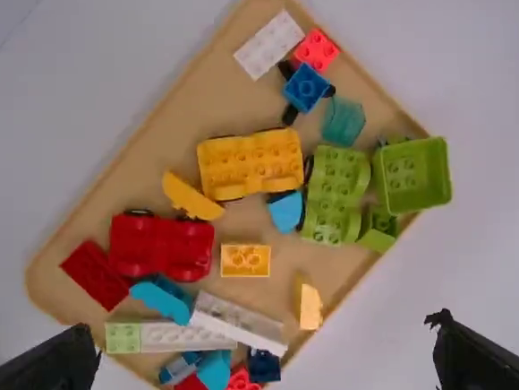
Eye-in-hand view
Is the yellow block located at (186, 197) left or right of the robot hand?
left
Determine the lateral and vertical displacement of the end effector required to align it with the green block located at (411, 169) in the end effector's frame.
right: 14.1cm; down: 3.7cm
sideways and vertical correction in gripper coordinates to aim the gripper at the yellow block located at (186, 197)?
left: 7.0cm; down: 5.2cm
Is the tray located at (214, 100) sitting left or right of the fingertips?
left
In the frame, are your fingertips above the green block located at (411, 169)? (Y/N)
N
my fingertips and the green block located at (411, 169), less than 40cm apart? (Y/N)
Y
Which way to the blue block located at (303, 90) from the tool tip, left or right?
right
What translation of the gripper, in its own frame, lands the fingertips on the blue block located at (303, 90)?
right: 3.5cm; up: 3.4cm; forward: 26.6cm
